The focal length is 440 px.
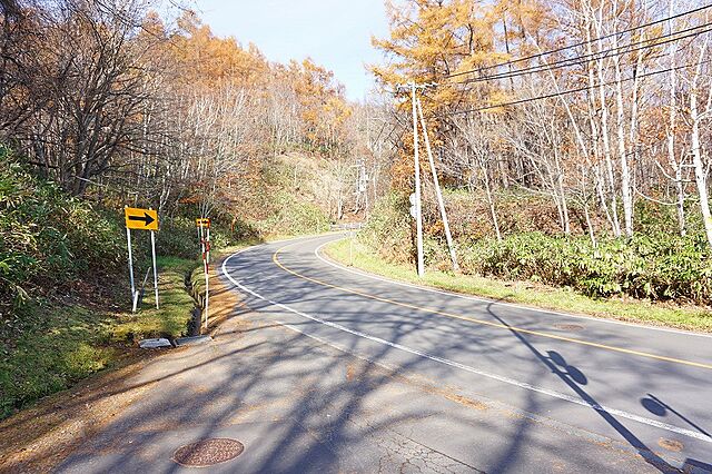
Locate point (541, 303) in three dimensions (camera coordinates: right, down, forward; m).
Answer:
(4.79, 1.71, 11.36)

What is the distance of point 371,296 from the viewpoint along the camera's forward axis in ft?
42.8

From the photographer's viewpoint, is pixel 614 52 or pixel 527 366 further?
pixel 614 52

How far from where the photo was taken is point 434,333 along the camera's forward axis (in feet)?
28.0

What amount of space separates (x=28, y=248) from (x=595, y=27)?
16.9 meters

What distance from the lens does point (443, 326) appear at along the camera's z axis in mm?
9062

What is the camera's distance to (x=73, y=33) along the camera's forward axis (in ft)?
47.2

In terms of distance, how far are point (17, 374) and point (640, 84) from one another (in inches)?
724

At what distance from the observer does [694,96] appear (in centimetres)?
1100

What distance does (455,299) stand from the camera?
12266mm

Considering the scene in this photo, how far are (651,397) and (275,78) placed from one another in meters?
67.5

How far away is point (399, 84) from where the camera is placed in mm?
23594

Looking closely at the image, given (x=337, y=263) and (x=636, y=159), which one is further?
(x=337, y=263)

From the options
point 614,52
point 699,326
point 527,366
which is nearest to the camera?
point 527,366

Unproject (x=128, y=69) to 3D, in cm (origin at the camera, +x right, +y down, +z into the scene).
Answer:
(-850, -626, 1641)

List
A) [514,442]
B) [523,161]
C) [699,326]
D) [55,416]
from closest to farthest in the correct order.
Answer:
1. [514,442]
2. [55,416]
3. [699,326]
4. [523,161]

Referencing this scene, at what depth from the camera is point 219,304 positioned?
1271 cm

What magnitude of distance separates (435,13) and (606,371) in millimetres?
21759

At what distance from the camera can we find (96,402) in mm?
5590

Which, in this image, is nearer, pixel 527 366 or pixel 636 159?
pixel 527 366

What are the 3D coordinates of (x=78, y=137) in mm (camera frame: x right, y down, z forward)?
(-9907, -3554, 15672)

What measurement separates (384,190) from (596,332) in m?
23.3

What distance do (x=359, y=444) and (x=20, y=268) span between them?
22.9 ft
